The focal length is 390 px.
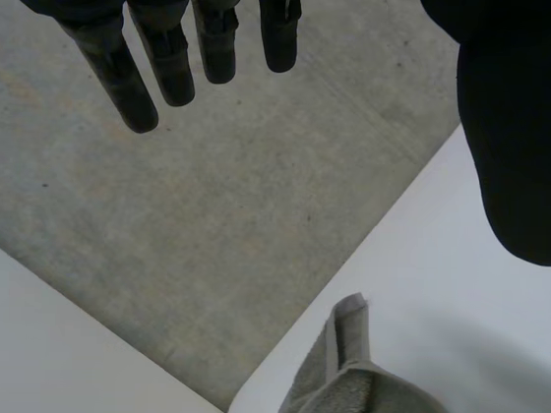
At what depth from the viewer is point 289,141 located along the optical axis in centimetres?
66.2

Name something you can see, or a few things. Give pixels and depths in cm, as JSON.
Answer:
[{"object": "grey towel", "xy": [369, 407], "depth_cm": 31.3}]

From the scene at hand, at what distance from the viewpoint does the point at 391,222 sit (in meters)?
0.627

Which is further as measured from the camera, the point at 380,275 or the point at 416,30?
the point at 416,30

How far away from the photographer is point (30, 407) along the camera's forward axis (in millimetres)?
437

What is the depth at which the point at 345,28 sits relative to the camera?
0.658 meters

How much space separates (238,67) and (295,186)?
220 millimetres

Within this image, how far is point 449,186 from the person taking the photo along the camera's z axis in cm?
52.8

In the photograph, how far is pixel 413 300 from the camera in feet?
1.320

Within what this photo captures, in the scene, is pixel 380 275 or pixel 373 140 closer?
pixel 380 275

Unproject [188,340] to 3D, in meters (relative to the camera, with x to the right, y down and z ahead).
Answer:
(-0.150, 0.233, 0.669)

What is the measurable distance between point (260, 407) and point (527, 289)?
409mm

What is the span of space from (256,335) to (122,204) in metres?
0.320

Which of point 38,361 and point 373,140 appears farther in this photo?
point 373,140

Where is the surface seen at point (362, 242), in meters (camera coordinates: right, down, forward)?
(0.154, 0.064, 0.676)

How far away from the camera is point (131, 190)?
2.123ft

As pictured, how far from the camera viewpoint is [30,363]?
49.2cm

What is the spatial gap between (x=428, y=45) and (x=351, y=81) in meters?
0.153
